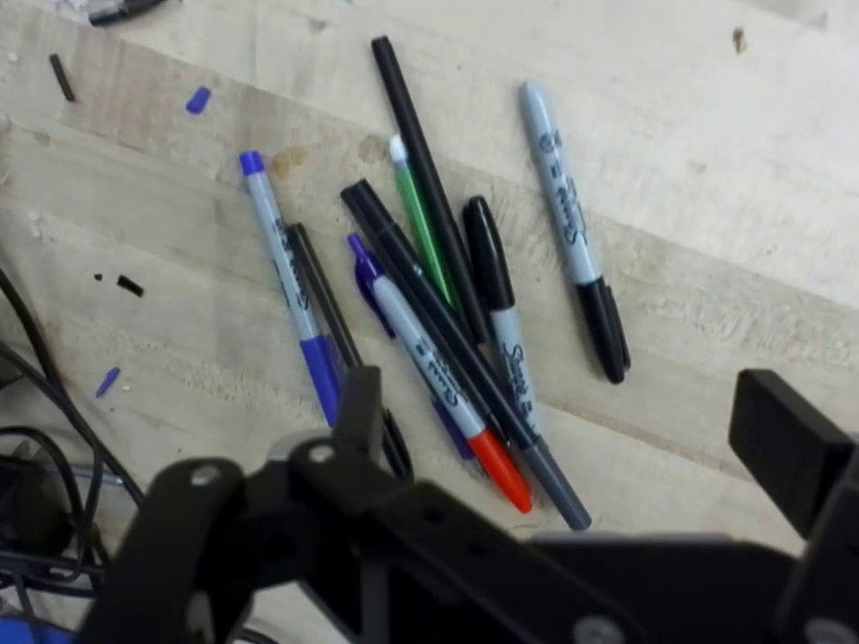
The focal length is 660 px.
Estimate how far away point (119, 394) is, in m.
0.356
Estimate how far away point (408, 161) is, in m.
0.283
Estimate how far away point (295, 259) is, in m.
0.307
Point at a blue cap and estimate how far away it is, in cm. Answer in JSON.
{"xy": [250, 157], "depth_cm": 29.1}
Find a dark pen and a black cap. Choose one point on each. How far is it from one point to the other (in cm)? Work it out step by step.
Dark pen: pixel (394, 448), depth ≈ 32.9 cm
Black cap: pixel (489, 265), depth ≈ 28.7 cm
Offset across the image ≈ 9.9 cm
Depth offset = 32.9 - 28.7 = 4.2 cm
Distance = √(offset across the image² + depth offset²) = √(9.9² + 4.2²) = 10.8 cm
